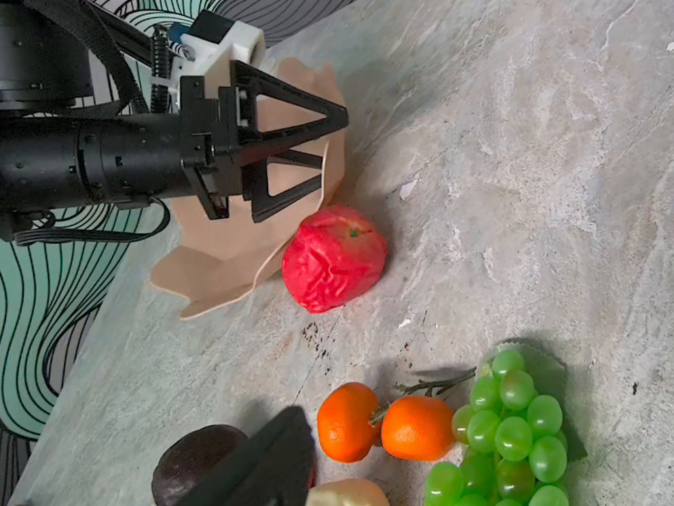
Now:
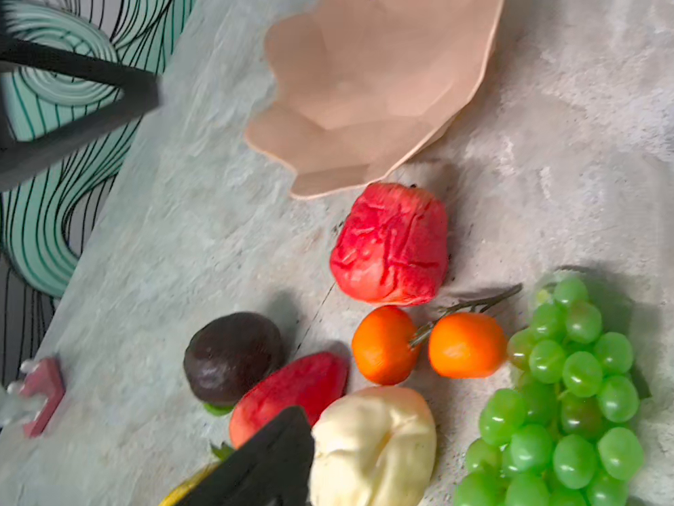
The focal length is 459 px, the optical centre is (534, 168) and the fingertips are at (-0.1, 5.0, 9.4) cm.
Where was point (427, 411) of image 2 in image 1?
[384, 500]
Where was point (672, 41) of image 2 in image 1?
[586, 125]
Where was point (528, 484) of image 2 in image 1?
out of view
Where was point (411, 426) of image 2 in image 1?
out of view
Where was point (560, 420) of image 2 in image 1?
[498, 487]
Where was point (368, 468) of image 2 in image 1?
out of view
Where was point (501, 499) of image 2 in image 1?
out of view
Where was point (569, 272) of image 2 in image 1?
[509, 344]
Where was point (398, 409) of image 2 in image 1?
[351, 500]
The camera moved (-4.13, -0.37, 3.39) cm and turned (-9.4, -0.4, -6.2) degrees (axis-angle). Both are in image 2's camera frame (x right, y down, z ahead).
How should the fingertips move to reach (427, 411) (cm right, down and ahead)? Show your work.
Same point in image 1: (384, 500)
Lens distortion: small
Corrected for the turn = (384, 500) rotated by (9.4, 0.4, 6.2) degrees = (373, 381)
Disparity in x = 373 - 427 = -54 px
Pixels from centre = 373 - 534 = -161 px
Depth = (focal length * move right - pixels from centre * move ahead) / disparity = (459 * (-4.13) - (-161) * 3.39) / (-54) = (-1895.67 - (-545.79)) / (-54) = -1349.88 / (-54) = 25.0 cm
Right of the camera ~ -5.9 cm
Down from the camera ~ 12.4 cm
Offset = (right, down, depth) - fingertips = (-5.9, 12.4, 25.0) - (-0.1, 5.0, 9.4) = (-5.8, 7.4, 15.6) cm
Between the fingers? no
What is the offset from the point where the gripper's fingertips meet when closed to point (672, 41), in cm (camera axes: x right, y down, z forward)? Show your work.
Same point in image 1: (586, 125)
Lens distortion: small
Corrected for the turn = (586, 125) rotated by (9.4, 0.4, 6.2) degrees = (599, 54)
Disparity in x = 599 - 672 = -73 px
Pixels from centre = 599 - 534 = 65 px
Depth = (focal length * move right - pixels from centre * move ahead) / disparity = (459 * (-4.13) - 65 * 3.39) / (-73) = (-1895.67 - 220.35) / (-73) = -2116.02 / (-73) = 29.0 cm
Right of the camera ~ 8.7 cm
Down from the camera ~ -7.6 cm
Offset = (right, down, depth) - fingertips = (8.7, -7.6, 29.0) - (-0.1, 5.0, 9.4) = (8.8, -12.6, 19.6) cm
Between the fingers? no
